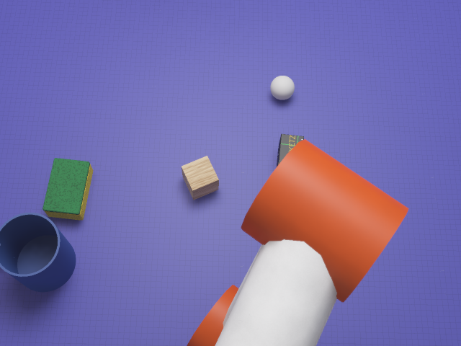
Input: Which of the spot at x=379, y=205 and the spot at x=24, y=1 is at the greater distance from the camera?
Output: spot at x=24, y=1
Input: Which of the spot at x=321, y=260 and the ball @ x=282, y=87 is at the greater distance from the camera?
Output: ball @ x=282, y=87
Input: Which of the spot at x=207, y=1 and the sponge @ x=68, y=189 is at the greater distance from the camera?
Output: spot at x=207, y=1
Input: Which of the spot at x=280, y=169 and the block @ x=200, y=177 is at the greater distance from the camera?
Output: block @ x=200, y=177
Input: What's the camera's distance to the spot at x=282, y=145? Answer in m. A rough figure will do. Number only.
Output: 0.98
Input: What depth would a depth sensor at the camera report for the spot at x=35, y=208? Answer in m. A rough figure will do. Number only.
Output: 0.98
